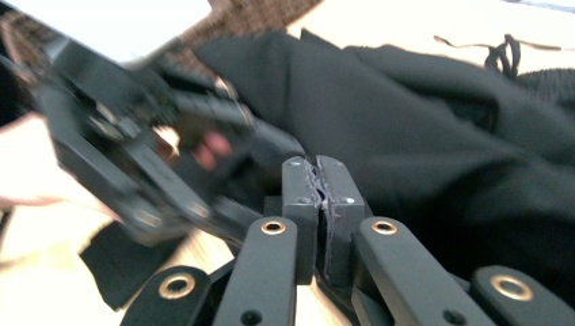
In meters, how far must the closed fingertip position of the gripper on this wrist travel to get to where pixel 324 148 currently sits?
0.113

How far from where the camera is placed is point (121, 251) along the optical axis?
28.2 centimetres

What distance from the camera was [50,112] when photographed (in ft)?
0.423

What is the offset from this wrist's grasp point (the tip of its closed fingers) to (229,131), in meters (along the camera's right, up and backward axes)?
(-0.044, 0.026, -0.072)

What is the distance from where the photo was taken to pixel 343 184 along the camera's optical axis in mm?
85

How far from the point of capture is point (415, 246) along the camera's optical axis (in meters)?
0.062

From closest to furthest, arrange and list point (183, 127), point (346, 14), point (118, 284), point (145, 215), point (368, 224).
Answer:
point (368, 224), point (145, 215), point (183, 127), point (118, 284), point (346, 14)

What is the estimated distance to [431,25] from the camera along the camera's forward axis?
0.341 metres

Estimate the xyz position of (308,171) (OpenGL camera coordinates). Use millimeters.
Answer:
(7, -3, -97)

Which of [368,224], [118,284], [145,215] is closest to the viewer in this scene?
[368,224]

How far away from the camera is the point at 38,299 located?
28.0 cm

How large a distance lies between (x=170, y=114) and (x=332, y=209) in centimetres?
12.6

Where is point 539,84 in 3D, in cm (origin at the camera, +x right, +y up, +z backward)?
(21.4, 6.6, -24.9)

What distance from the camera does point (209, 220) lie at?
14.0 cm

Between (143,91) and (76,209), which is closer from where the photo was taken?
(143,91)

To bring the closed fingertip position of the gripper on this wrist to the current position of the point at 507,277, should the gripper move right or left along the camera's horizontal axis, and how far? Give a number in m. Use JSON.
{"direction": "right", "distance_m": 0.032}

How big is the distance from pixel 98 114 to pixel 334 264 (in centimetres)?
12.8

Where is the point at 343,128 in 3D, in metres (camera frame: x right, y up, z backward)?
(0.042, 0.025, -0.218)

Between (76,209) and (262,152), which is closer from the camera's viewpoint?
(262,152)

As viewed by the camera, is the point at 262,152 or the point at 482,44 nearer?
the point at 262,152

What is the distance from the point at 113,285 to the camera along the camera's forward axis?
263mm

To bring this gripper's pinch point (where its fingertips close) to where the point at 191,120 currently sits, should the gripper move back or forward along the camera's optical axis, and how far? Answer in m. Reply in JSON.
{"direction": "forward", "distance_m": 0.062}

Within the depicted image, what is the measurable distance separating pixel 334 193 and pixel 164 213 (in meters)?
0.089

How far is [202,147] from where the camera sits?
191 millimetres

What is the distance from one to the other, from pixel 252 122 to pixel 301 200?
0.381 feet

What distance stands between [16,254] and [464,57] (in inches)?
20.55

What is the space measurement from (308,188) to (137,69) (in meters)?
0.120
